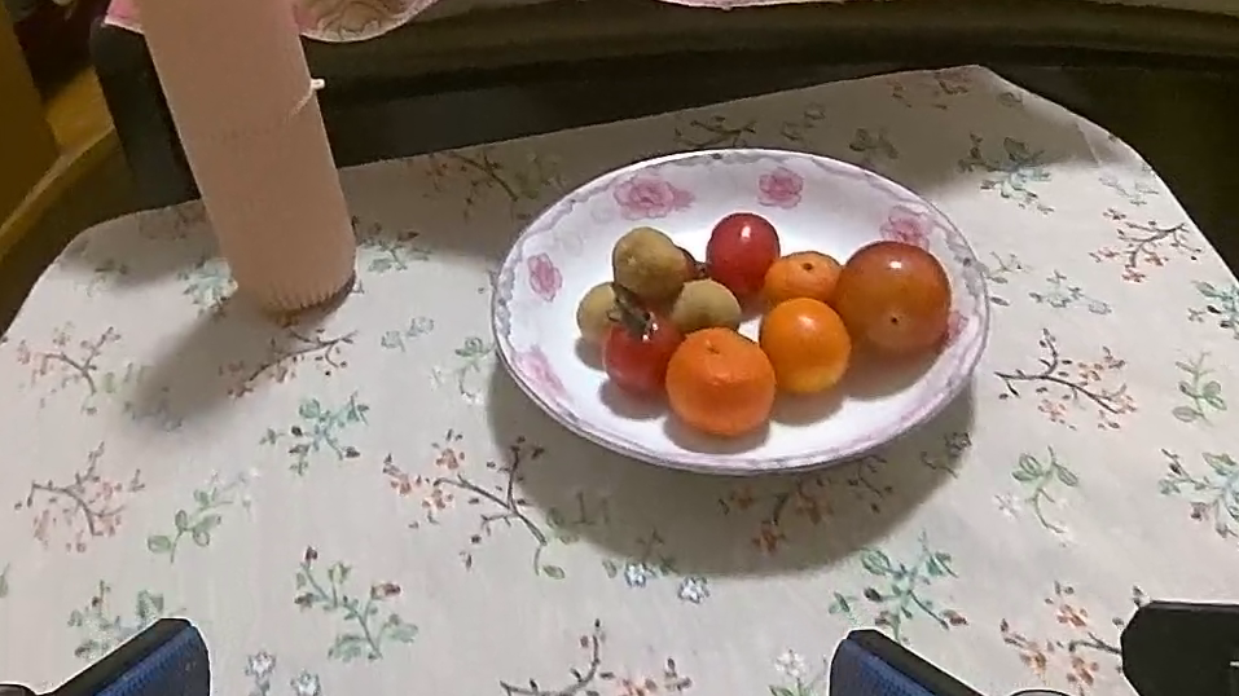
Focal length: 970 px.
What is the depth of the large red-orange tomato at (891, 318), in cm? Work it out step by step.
Real span ≈ 4.1 cm
Edges: (886, 361), (900, 242)
Span in the image = sqrt((900 - 886)^2 + (361 - 242)^2) = 120 px
Depth = focal length * real span / span in the image = 970 * 4.1 / 120 = 33.1 cm
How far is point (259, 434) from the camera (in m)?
0.365
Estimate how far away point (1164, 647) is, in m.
0.138
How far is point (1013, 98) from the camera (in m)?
0.399
